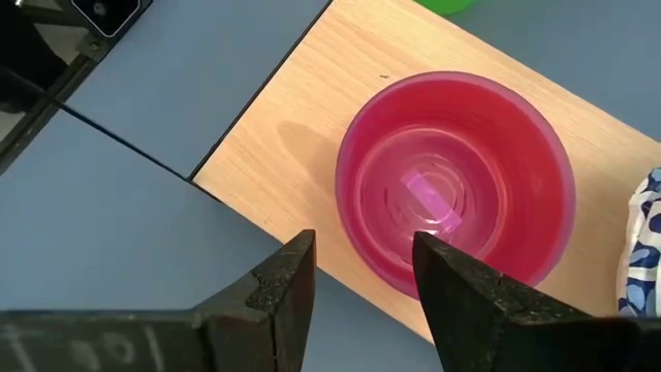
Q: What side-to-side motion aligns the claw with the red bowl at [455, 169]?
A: right: 6.5cm
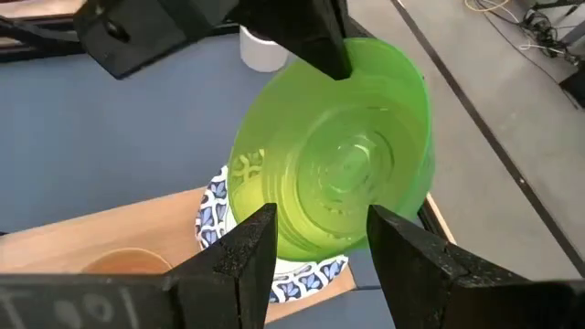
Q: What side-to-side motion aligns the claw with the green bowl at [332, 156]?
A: right: 1.4cm
